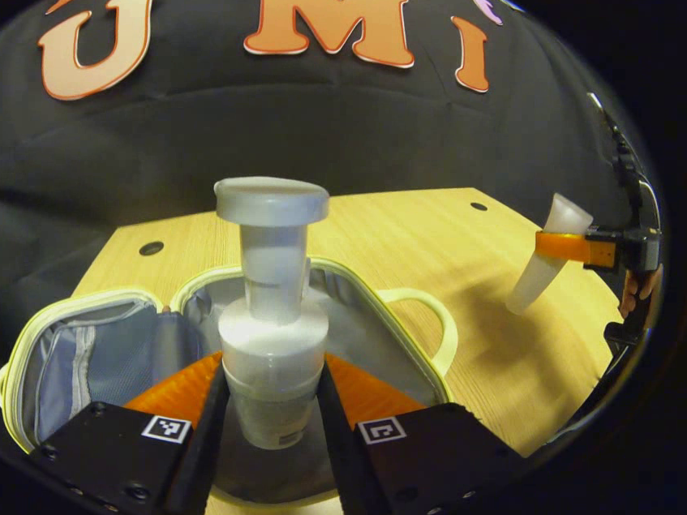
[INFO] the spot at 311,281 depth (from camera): 14.1in
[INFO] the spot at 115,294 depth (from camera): 9.8in
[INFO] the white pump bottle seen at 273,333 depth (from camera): 3.6in
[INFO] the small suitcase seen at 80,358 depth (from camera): 6.8in
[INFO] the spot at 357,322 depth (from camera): 12.6in
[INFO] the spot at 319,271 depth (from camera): 13.7in
